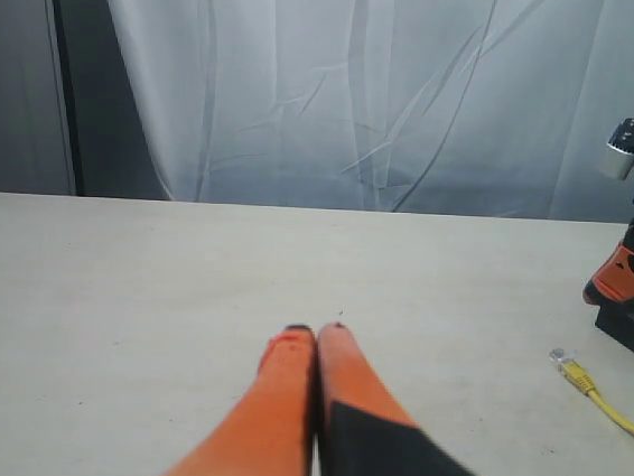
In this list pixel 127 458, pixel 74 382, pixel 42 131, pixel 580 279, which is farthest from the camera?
pixel 42 131

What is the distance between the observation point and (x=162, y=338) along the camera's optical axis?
454mm

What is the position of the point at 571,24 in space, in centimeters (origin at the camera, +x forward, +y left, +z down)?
(69.4, -32.0, -26.9)

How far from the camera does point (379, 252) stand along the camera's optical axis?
616 mm

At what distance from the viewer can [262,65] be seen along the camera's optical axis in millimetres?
707

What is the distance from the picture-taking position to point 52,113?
39.57 inches

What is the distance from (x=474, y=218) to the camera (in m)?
0.72

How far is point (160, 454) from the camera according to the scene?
1.161 feet

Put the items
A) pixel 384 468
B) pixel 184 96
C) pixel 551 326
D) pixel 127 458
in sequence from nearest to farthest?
pixel 384 468 → pixel 127 458 → pixel 551 326 → pixel 184 96

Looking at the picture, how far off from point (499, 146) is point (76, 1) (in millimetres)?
731

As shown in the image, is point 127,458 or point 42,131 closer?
point 127,458

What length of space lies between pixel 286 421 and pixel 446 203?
0.76m

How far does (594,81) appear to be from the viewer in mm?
732

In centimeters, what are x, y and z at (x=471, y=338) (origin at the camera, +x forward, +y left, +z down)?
(48.5, -13.3, 8.7)

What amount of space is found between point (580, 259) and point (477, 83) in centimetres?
26.0

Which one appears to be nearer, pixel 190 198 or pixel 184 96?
pixel 184 96

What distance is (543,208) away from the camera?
819 millimetres

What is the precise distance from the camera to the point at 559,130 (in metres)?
0.76

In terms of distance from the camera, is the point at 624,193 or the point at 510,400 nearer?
the point at 510,400

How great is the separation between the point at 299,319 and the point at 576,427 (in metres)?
0.23

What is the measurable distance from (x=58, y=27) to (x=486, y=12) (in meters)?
0.71

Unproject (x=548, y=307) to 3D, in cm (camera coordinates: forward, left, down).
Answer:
(54.1, -22.3, 6.7)

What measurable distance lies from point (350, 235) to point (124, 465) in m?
0.37
